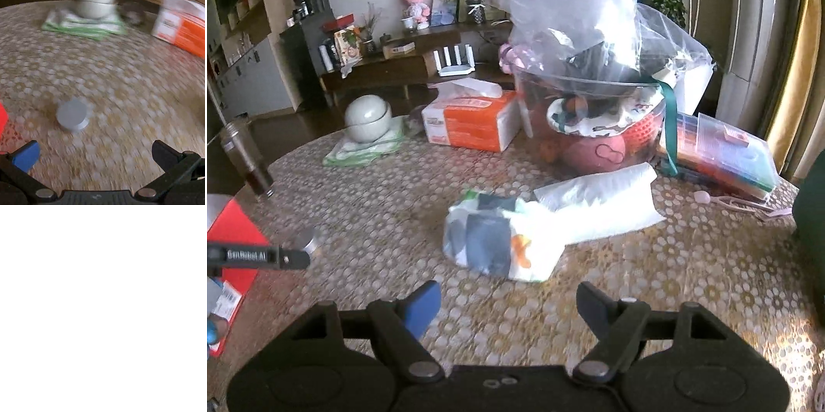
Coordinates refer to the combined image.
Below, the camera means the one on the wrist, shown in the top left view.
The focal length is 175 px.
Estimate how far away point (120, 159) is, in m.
0.200
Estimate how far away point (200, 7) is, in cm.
27.3
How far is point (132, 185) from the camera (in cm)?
18.3
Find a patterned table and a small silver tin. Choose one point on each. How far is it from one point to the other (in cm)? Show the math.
Patterned table: pixel (121, 75), depth ≈ 27.6 cm
Small silver tin: pixel (72, 117), depth ≈ 21.1 cm
Offset in the image plane ≈ 9.1 cm
Depth offset = 27.6 - 21.1 = 6.5 cm
Distance = √(offset in the image plane² + depth offset²) = √(9.1² + 6.5²) = 11.2 cm
